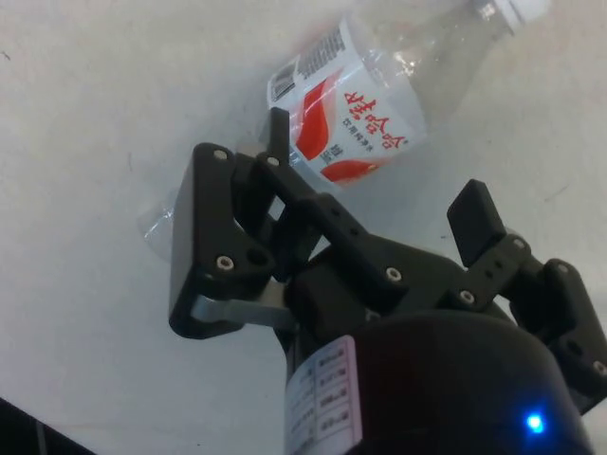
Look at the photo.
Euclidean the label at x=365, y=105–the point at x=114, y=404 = 43.9 centimeters.
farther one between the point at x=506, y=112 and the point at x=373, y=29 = The point at x=506, y=112.
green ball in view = No.
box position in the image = No box in view.
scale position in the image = Not in the image.
